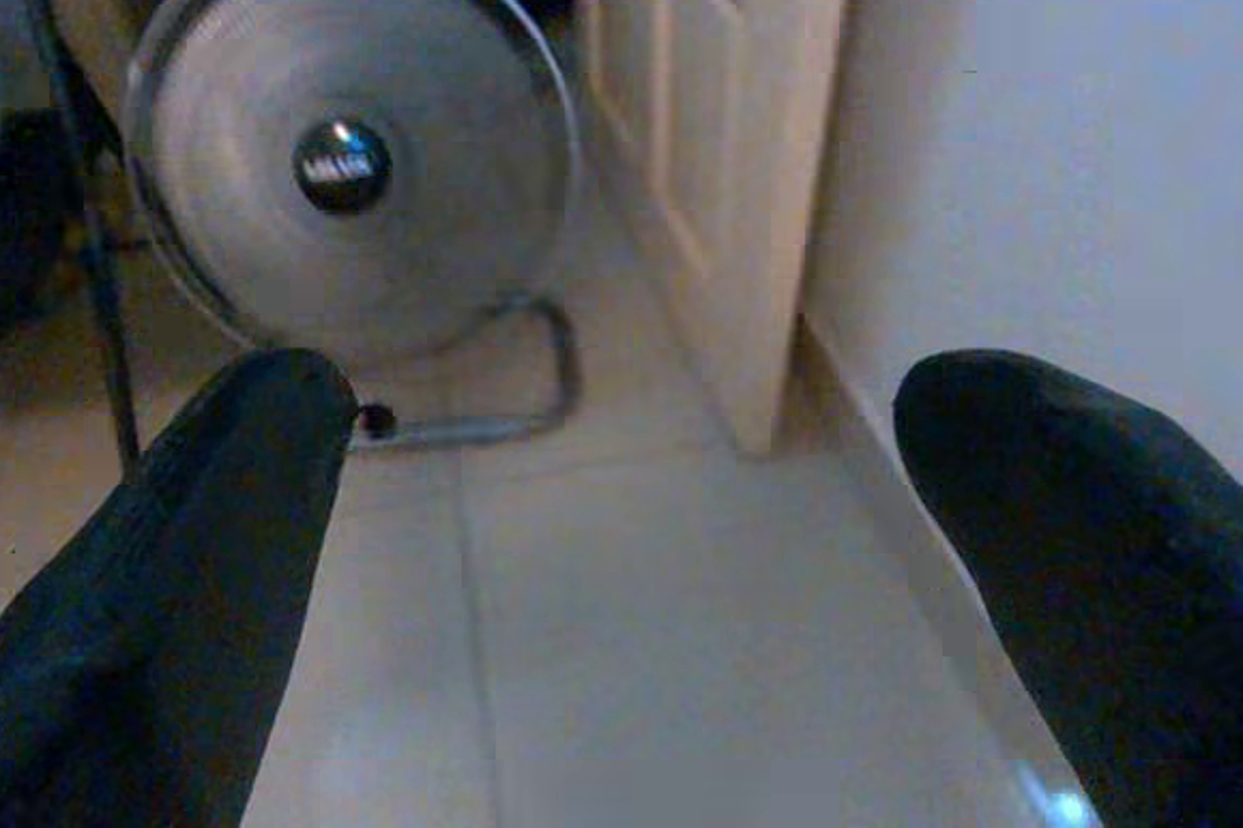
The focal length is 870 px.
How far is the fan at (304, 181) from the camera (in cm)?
84.7
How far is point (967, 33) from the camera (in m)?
0.60
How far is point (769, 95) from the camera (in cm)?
70.6
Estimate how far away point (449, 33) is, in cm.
80.9
